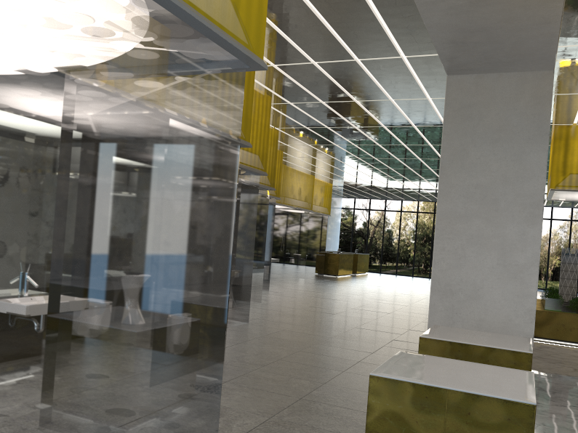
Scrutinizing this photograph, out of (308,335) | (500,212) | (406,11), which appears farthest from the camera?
(308,335)

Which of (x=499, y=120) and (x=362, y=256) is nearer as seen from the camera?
(x=499, y=120)

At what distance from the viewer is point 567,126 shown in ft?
60.5

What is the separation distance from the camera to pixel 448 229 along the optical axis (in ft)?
37.8

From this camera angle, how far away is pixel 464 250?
11422 mm

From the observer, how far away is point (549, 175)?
20477mm

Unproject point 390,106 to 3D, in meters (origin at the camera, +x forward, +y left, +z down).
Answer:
(16.95, -2.55, -2.85)

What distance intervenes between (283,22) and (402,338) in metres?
8.85

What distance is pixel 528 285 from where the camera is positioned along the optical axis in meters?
11.1

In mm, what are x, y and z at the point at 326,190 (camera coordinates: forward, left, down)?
(39751, -2209, -1593)

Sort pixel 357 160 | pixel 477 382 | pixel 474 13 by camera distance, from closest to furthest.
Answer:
pixel 477 382 → pixel 474 13 → pixel 357 160

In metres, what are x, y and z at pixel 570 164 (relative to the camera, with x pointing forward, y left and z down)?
(18.37, -7.37, -1.37)

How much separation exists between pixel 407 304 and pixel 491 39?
17426 millimetres

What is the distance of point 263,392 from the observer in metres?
9.14

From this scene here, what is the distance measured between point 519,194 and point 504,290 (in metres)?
1.63

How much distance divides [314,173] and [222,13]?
29800 millimetres

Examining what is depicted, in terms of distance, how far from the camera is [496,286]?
11.2m

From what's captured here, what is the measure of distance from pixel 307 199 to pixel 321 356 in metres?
23.0

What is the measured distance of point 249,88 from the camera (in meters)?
11.0

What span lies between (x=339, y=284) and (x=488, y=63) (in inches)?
948

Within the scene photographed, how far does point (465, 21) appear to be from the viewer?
893 cm

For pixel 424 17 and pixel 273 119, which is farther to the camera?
pixel 273 119

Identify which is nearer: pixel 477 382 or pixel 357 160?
pixel 477 382
